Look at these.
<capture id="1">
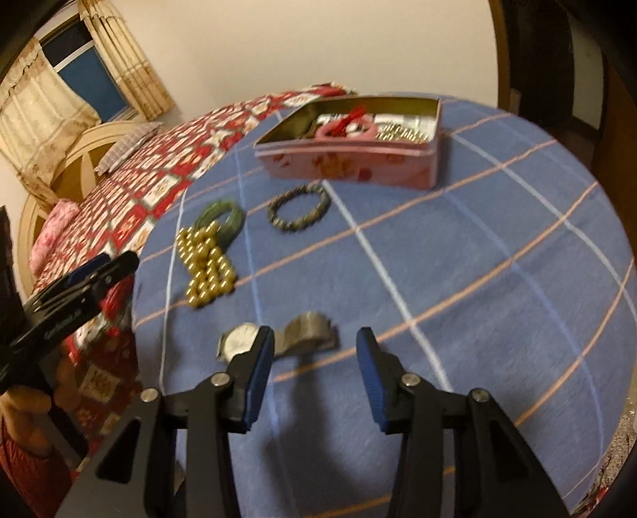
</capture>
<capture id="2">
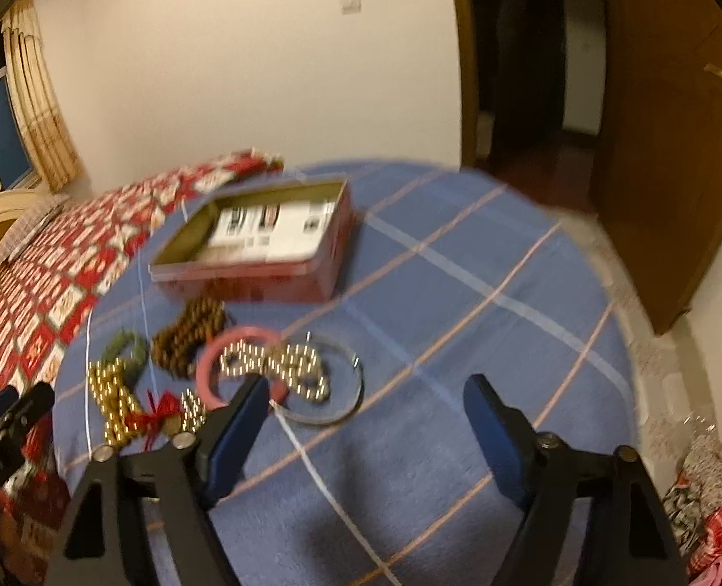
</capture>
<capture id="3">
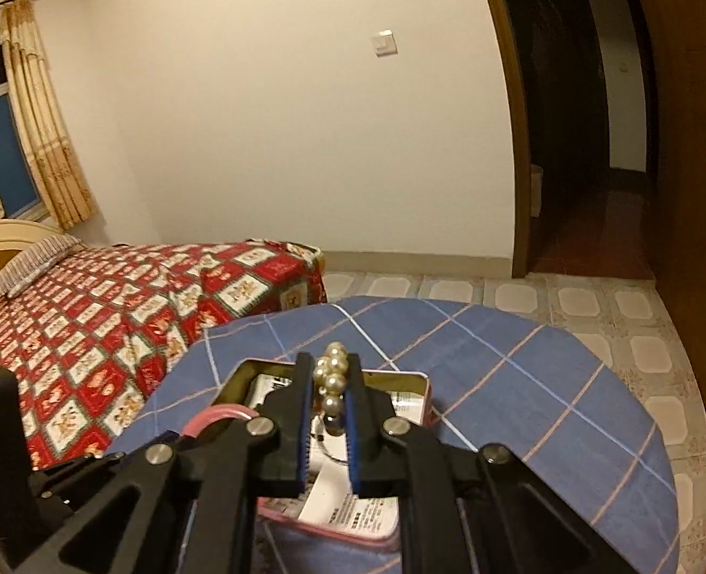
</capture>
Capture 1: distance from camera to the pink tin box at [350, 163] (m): 0.21
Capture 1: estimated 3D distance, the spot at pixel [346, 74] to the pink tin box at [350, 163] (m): 1.45
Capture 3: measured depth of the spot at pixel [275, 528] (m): 0.21
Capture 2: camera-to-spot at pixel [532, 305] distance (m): 0.21
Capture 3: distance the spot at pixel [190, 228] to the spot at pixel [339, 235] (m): 1.08
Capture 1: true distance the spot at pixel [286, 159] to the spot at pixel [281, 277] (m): 0.14
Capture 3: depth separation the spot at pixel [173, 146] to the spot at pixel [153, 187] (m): 0.26
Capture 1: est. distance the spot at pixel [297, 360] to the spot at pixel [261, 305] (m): 0.05
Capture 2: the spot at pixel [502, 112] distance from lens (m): 2.24
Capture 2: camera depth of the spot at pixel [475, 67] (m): 0.98
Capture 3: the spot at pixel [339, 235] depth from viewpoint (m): 1.60
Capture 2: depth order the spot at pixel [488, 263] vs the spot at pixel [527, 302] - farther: spot at pixel [488, 263]
